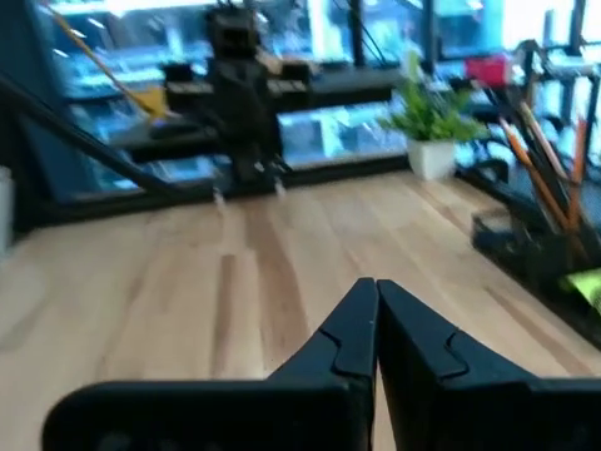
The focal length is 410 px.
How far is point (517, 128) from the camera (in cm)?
46.6
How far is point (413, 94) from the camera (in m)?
0.678
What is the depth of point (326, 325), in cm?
7.8
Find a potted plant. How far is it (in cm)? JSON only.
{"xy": [431, 123], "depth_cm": 66.8}
